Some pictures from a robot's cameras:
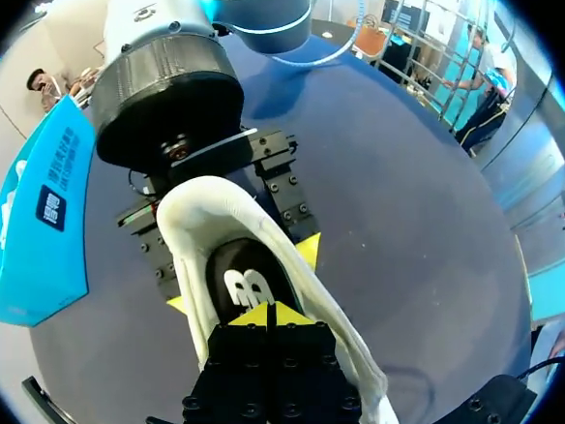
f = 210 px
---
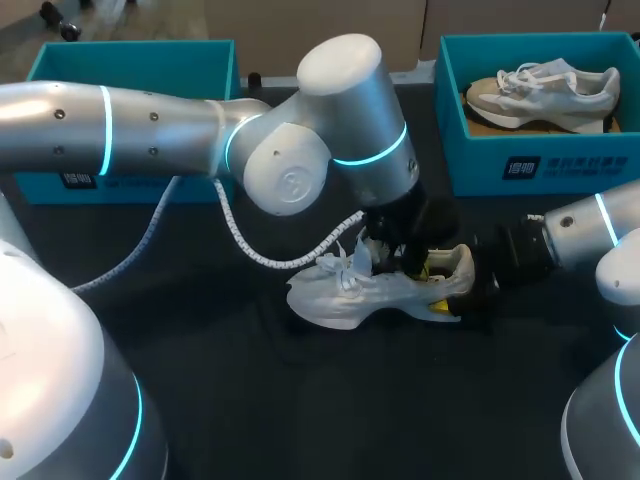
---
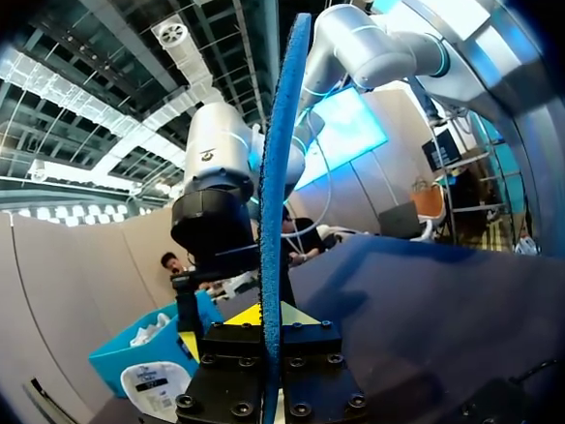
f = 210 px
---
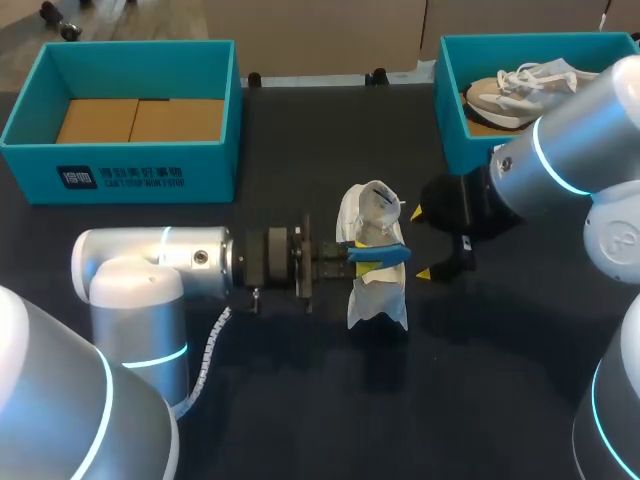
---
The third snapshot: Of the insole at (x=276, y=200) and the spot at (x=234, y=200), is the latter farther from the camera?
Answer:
Yes.
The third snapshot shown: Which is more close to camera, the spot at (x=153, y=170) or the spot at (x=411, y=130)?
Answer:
The spot at (x=411, y=130).
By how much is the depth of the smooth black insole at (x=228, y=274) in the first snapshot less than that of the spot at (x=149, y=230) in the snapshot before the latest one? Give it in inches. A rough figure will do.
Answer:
77 inches.
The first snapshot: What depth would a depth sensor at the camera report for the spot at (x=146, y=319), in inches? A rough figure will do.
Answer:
6 inches.
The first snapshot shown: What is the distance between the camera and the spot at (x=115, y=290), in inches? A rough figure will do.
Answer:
6 inches.
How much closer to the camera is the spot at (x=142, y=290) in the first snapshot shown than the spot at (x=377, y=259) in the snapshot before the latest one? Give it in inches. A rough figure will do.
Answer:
14 inches.
